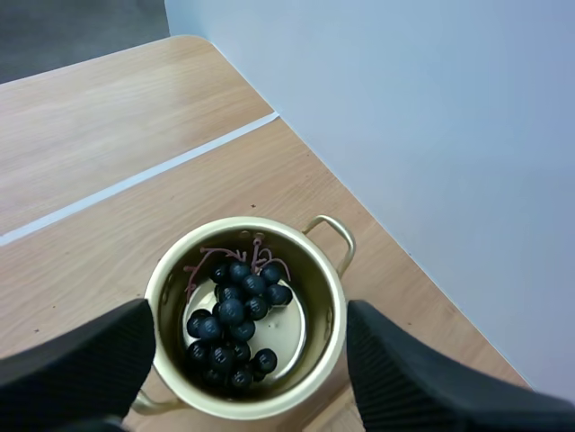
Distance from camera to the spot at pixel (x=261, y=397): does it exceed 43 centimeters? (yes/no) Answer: No.
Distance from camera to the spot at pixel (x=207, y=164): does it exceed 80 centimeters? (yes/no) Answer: No.
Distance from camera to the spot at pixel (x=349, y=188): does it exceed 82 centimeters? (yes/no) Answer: No.
